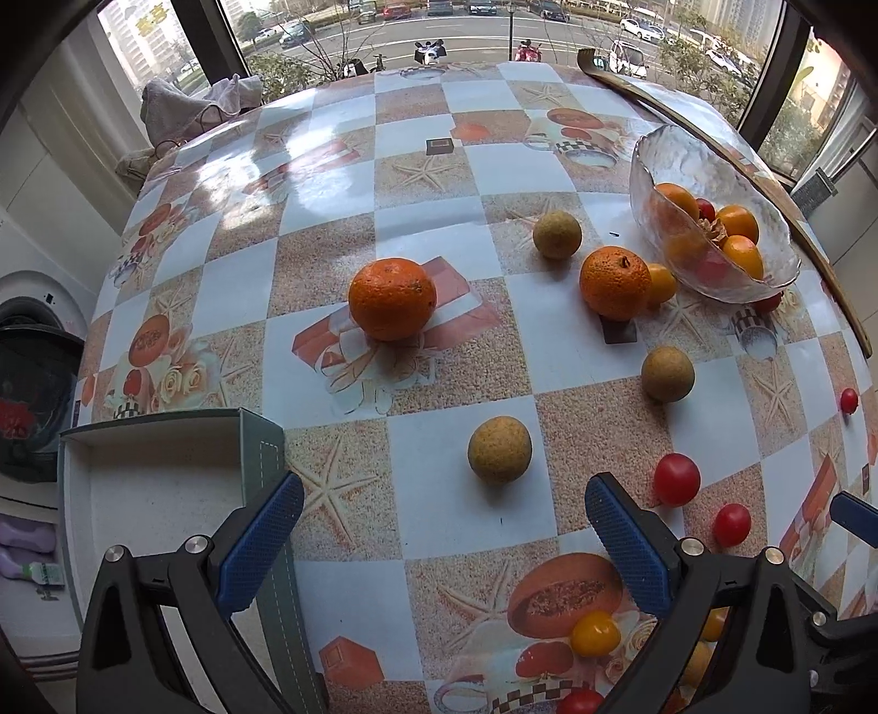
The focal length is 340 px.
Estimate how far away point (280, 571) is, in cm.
11.1
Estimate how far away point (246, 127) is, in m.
0.253
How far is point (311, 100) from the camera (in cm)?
25.1
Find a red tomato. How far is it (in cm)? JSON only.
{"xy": [675, 481], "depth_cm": 11.2}
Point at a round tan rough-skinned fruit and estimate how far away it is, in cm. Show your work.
Position in the image: (501, 447)
Edges: (491, 418), (507, 482)
Apparent size = √((507 − 491)² + (482 − 418)²) = 66 px
Physical size ≈ 2.5 cm
Distance = focal length × physical size ÷ apparent size = 340 × 2.5 ÷ 66 = 12.9 cm
